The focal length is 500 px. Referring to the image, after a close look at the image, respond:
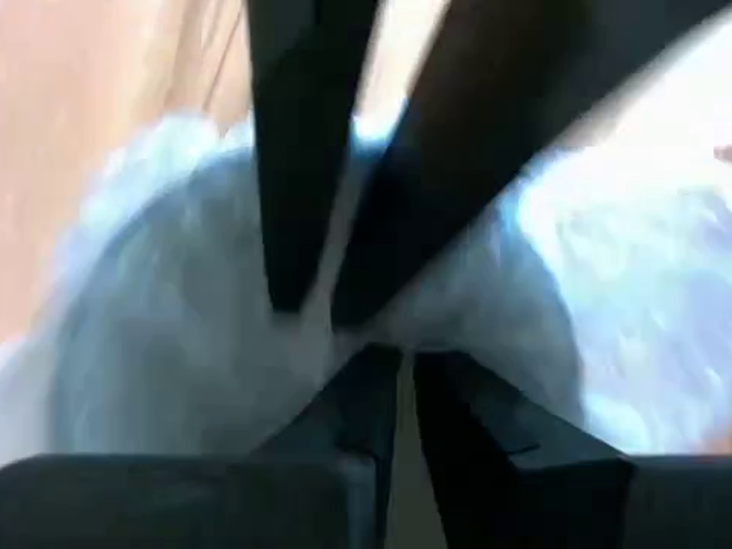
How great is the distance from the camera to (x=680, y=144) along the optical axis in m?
0.191

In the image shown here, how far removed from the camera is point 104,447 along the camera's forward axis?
95mm

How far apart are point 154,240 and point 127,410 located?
3.3cm

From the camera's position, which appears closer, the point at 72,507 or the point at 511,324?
the point at 72,507

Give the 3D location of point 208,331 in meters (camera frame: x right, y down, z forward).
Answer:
(-0.031, 0.011, 0.097)

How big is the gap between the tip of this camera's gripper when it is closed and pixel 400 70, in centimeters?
11.7

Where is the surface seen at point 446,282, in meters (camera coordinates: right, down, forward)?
(0.015, 0.002, 0.093)

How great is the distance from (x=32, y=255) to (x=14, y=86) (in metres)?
0.050

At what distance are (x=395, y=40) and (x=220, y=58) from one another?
0.063 m

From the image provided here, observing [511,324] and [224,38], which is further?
[224,38]

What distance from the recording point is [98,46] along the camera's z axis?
0.152 meters

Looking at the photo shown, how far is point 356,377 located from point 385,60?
13.7 cm

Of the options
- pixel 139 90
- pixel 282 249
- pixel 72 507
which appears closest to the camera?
pixel 72 507

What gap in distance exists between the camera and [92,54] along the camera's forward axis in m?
0.151

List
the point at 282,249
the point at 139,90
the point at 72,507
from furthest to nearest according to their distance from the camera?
the point at 139,90 → the point at 282,249 → the point at 72,507

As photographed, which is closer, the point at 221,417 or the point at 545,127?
the point at 545,127

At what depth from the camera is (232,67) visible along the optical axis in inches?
6.34

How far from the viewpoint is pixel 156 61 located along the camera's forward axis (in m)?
0.155

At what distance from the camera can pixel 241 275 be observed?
3.84 inches

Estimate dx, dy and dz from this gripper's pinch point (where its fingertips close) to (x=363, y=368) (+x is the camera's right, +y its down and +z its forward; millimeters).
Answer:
(-12, -3, -25)

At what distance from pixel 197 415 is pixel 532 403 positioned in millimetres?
63

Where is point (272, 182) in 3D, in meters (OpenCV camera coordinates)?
(-0.012, -0.012, 0.064)

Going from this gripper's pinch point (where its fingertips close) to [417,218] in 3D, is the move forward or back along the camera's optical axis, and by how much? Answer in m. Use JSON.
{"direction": "back", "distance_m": 0.048}

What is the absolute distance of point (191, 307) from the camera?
3.80 inches

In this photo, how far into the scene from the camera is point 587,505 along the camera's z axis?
0.040 meters

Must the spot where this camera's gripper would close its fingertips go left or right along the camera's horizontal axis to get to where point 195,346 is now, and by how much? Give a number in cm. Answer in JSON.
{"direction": "left", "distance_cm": 4.5}

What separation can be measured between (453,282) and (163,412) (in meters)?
0.061
